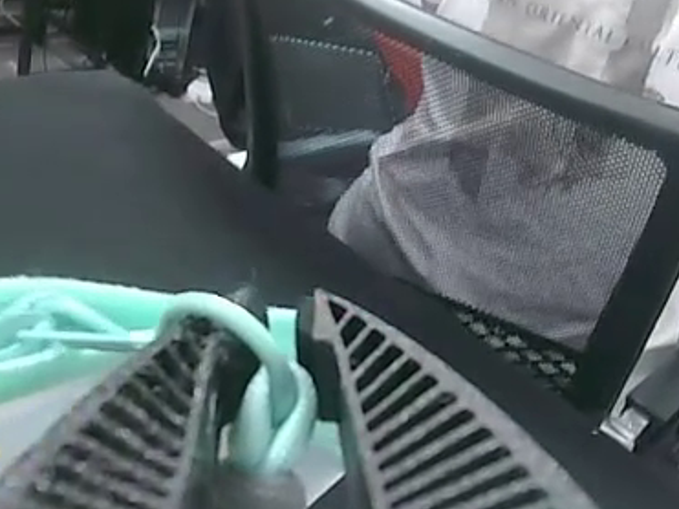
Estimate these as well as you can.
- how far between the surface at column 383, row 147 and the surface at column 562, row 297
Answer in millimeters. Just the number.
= 213
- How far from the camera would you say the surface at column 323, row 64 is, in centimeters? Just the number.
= 74.8
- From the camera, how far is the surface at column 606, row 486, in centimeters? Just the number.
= 45.2
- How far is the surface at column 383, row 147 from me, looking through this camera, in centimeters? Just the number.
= 75.7
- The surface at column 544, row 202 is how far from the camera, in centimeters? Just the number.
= 64.4
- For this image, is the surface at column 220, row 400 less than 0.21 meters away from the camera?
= yes
